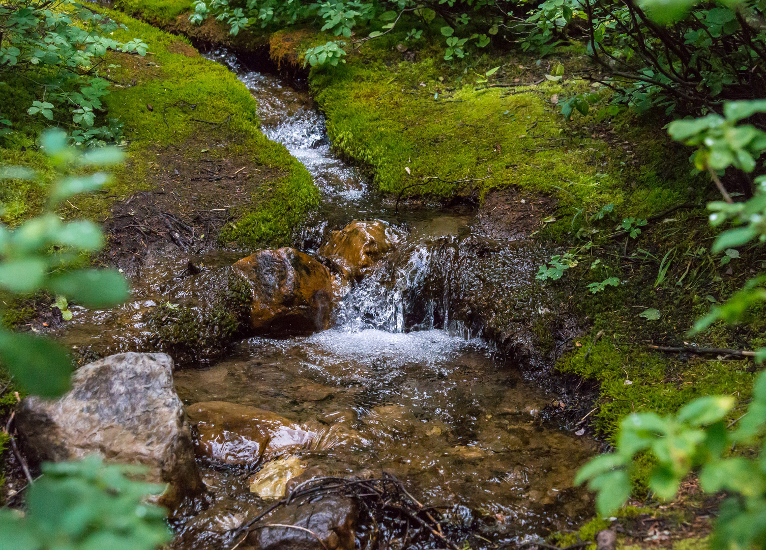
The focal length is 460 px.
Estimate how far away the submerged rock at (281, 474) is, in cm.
261.5
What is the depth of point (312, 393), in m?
3.475
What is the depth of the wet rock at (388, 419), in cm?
320.9
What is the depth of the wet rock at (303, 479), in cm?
252.5
